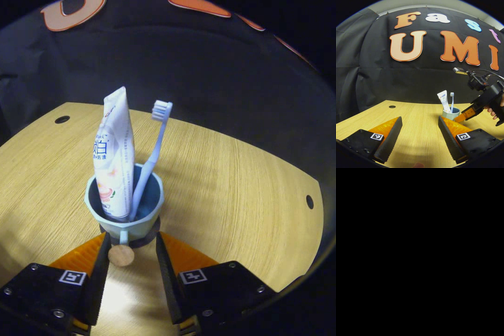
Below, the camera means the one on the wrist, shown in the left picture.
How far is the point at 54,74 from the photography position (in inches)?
12.31

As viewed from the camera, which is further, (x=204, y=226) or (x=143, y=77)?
(x=143, y=77)

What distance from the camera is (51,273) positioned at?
0.045 metres

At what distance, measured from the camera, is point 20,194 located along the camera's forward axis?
0.179 metres

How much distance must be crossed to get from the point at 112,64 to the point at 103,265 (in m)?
0.442

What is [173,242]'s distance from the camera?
0.119m

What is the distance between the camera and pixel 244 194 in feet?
0.864

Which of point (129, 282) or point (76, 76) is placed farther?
point (76, 76)

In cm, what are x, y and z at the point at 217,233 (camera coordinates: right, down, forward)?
(8.3, 11.1, 20.3)

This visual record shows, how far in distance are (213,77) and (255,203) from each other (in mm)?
298

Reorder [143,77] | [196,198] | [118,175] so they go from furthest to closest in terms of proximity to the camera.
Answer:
[143,77]
[196,198]
[118,175]

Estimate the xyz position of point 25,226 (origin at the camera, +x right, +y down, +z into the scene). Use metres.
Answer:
(-0.226, 0.113, 0.143)

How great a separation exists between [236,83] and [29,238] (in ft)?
1.674

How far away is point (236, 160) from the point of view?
1.081 feet

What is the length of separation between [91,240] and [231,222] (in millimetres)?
208

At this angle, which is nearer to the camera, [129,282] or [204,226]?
[129,282]

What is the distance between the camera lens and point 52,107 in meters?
0.488

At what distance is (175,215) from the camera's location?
219 millimetres

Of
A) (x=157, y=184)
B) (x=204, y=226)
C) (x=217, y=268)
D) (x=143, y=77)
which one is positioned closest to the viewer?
(x=217, y=268)

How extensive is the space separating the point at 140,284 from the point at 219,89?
1.388 ft

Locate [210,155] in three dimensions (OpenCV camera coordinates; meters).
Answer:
(0.095, -0.030, 0.326)

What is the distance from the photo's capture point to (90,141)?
31.2cm

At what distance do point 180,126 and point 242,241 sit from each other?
0.339 m
